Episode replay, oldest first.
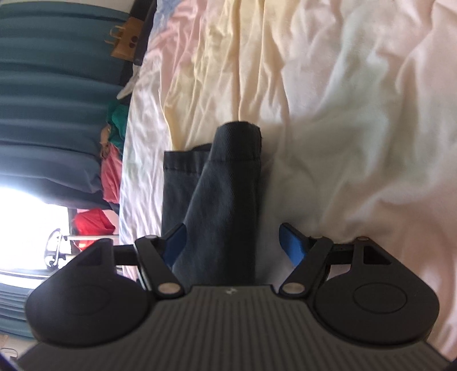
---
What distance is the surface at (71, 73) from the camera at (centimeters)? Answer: about 121.7 centimetres
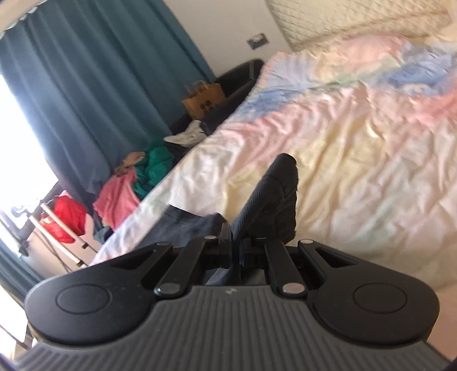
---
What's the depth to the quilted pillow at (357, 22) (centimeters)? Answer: about 67.9 centimetres
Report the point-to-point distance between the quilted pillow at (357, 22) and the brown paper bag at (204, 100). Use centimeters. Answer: about 125.4 centimetres
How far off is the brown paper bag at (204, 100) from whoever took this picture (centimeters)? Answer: about 161.5 centimetres
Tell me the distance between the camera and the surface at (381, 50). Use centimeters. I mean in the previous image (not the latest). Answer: about 9.7 centimetres
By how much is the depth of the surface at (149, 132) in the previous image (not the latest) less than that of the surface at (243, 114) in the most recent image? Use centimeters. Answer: 38.6 centimetres
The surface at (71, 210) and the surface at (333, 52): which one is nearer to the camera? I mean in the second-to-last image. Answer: the surface at (333, 52)
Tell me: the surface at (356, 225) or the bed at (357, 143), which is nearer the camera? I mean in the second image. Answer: the surface at (356, 225)
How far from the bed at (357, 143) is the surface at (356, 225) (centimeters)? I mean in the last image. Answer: about 18.1 centimetres
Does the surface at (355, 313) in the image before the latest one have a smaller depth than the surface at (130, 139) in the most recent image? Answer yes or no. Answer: yes
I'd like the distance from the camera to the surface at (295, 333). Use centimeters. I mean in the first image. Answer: about 4.1 centimetres
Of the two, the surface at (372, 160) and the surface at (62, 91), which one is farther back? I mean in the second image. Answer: the surface at (62, 91)
